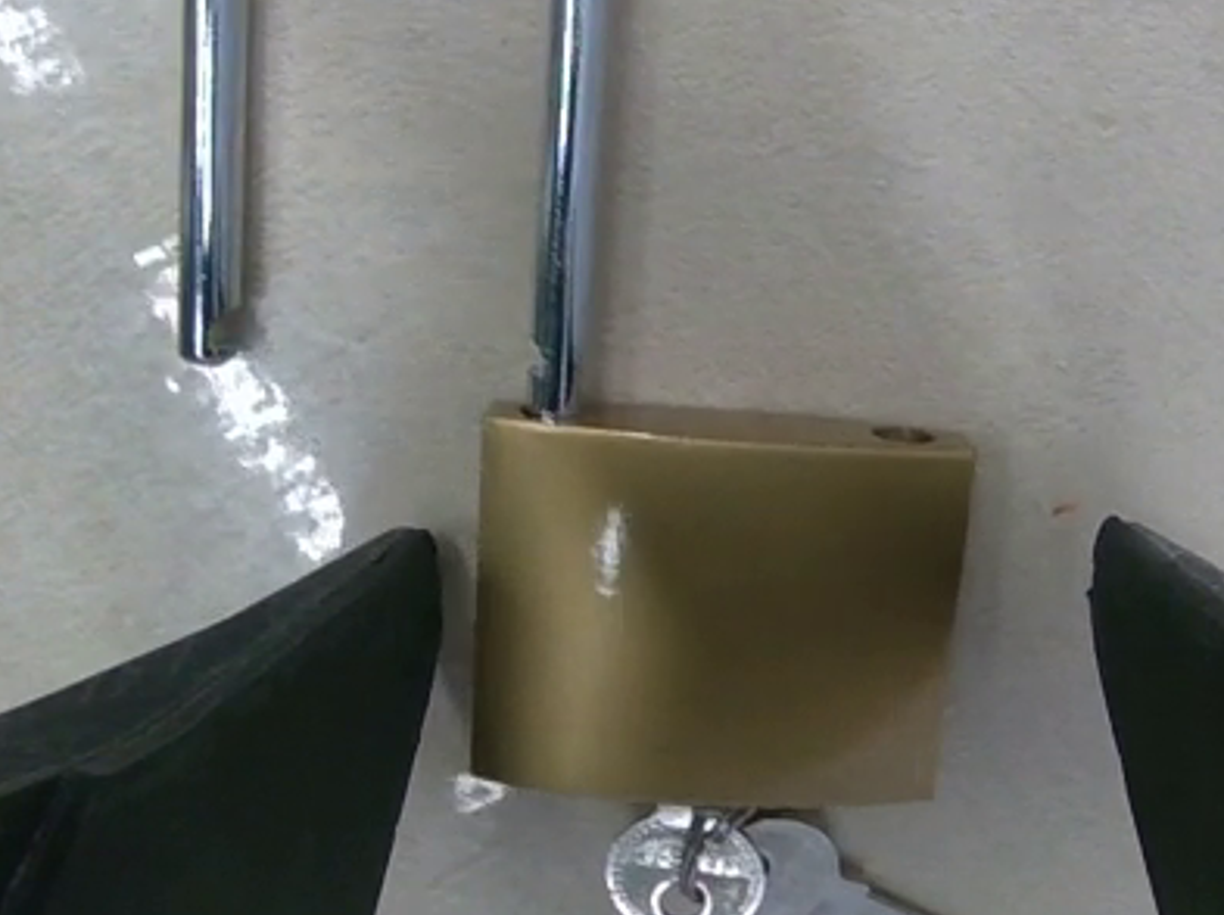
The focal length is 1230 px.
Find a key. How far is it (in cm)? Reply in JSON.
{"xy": [686, 872], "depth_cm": 16.3}
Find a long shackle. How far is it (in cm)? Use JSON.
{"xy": [222, 42], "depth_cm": 13.5}
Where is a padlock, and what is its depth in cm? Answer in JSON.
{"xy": [721, 592], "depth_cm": 13.9}
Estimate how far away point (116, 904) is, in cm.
7.9
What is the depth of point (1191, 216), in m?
0.150
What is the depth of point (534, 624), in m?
0.139
